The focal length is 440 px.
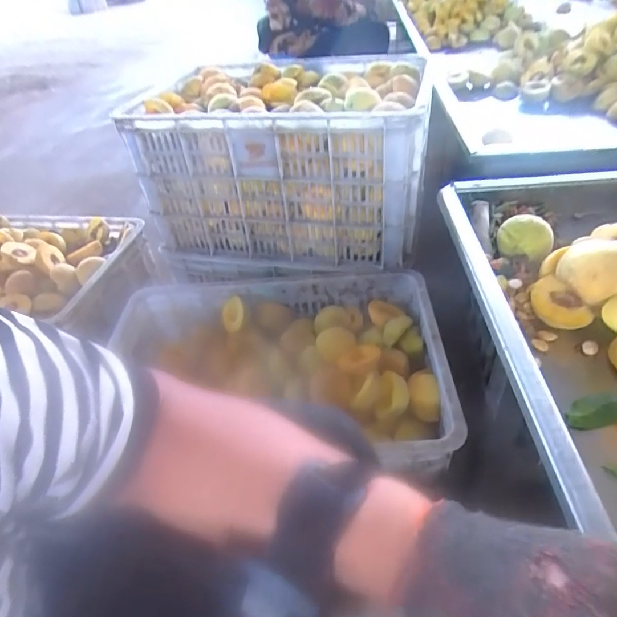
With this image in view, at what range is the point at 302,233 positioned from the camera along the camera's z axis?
0.830 m

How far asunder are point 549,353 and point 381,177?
1.226ft

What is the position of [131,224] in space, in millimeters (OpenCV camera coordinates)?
(-419, -199, 1049)

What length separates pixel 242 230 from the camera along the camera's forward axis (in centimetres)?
87.6

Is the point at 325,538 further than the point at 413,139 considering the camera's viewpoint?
No

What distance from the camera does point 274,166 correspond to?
75.5 centimetres

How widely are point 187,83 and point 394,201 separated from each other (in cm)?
55.8

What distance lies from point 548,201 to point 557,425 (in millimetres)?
409

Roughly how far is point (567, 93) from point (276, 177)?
2.568 ft

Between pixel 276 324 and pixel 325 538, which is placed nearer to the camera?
pixel 325 538

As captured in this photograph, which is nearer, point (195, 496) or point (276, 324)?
point (195, 496)

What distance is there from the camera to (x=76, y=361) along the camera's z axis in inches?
9.65

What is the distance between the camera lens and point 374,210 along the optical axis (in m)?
0.759

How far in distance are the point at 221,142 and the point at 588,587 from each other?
0.734m

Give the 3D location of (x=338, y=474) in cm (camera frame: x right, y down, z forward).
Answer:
(1.6, 8.7, 23.3)

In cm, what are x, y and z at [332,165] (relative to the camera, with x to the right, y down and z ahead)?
(3.9, -23.2, 72.1)

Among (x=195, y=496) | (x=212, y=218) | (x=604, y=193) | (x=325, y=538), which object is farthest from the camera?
(x=212, y=218)

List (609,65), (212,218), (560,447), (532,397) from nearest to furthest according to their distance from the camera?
(560,447) → (532,397) → (212,218) → (609,65)

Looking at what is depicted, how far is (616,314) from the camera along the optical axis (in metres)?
0.430

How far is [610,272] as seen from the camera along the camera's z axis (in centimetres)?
44.4

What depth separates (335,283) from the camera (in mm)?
839

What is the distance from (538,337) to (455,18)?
5.562 feet

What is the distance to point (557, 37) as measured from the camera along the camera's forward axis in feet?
3.950
